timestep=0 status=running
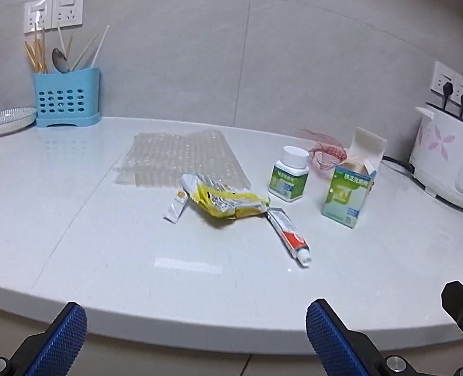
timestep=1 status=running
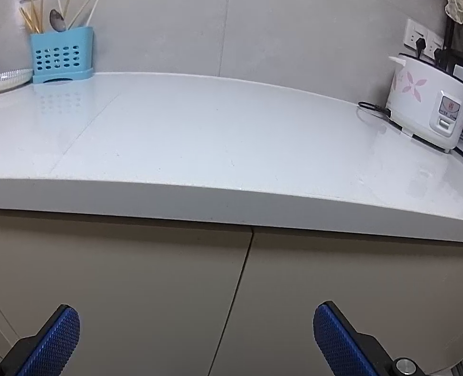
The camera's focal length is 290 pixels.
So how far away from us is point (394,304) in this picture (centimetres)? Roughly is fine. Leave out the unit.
41
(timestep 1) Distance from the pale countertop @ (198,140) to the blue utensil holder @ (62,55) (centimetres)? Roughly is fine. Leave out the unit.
49
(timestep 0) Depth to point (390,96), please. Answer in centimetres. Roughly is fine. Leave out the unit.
65
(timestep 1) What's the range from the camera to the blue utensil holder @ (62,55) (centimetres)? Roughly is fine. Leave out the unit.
55
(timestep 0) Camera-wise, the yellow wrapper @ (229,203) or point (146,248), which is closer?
point (146,248)
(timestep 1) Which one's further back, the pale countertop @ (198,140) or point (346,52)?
point (346,52)
